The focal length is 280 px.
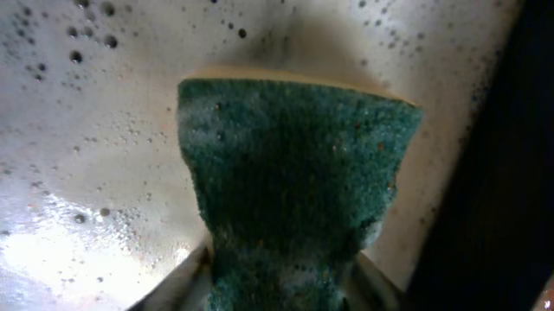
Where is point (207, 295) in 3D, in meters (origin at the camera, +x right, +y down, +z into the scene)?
(-0.021, 0.041, 0.083)

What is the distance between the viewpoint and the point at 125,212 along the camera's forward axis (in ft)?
0.301

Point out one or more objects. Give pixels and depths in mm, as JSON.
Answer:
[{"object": "green sponge", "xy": [294, 173], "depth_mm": 69}]

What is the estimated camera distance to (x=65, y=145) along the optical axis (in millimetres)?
85

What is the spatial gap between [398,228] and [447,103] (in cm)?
4.7

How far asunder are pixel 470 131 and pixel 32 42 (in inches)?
5.44

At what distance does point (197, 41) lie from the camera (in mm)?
79

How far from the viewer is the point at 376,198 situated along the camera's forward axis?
7.1 centimetres

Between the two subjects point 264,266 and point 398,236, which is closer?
point 264,266

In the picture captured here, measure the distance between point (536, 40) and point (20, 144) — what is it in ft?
0.522

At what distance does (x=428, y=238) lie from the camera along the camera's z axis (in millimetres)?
106

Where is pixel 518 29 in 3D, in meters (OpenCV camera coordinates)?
(0.076, -0.040, 0.088)

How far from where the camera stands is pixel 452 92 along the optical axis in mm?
91

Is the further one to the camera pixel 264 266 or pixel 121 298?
pixel 121 298

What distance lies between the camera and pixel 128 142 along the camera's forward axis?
0.085 meters

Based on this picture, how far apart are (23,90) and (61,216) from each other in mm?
40

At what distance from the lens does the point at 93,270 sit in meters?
0.096

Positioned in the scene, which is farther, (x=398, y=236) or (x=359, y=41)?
(x=398, y=236)
